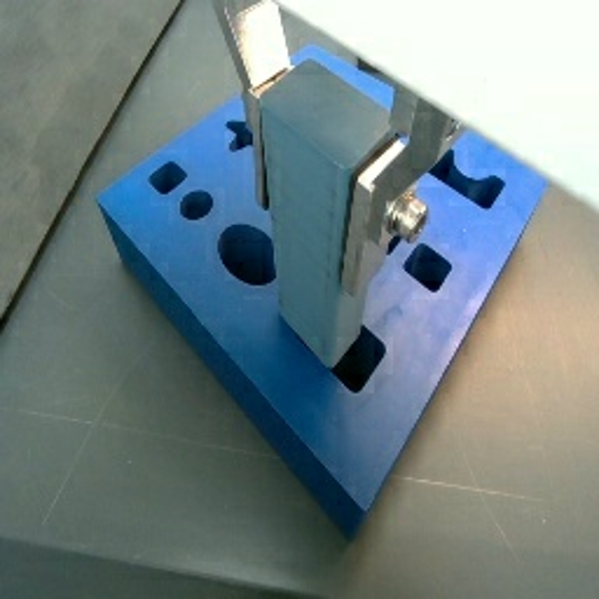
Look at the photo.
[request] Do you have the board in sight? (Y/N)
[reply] Y
